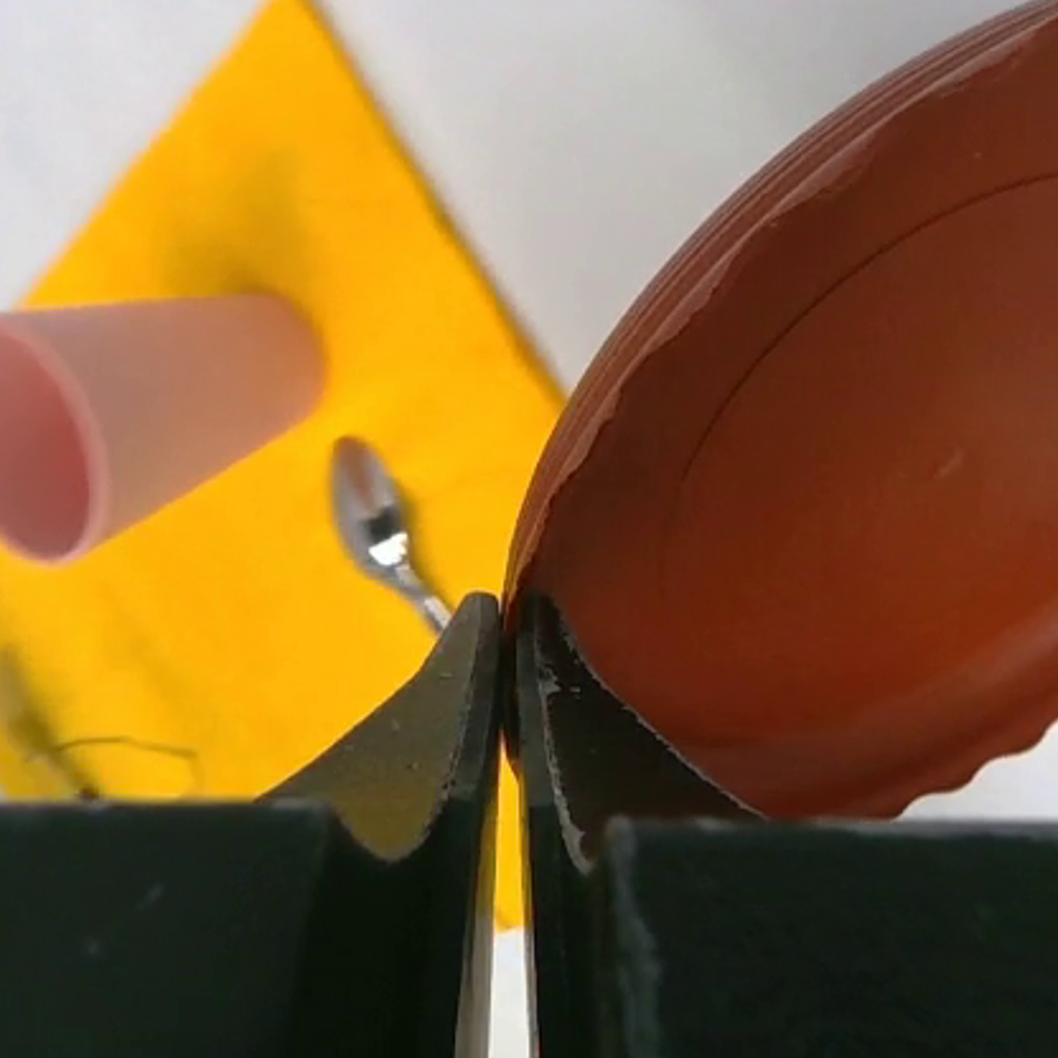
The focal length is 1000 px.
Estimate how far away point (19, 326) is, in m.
0.311
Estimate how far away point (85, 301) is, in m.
0.480
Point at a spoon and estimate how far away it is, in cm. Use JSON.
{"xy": [370, 509], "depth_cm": 42.5}
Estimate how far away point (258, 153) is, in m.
0.402
